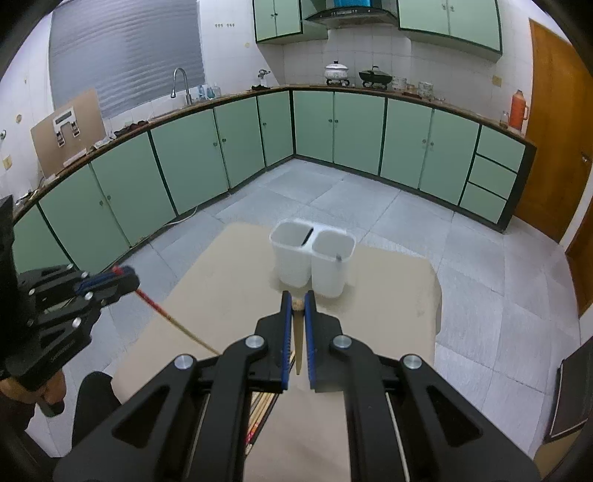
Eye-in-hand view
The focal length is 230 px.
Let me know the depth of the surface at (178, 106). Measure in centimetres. The depth is 156 cm.
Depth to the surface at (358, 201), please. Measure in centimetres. 165 cm or so.
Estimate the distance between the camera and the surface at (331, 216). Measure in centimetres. Estimated at 153 cm.
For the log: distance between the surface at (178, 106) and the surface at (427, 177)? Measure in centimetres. Looks like 221 cm.
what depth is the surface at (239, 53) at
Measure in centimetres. I'd say 172 cm.
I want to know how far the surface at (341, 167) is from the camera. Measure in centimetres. The camera is 206 cm from the surface at (341, 167).
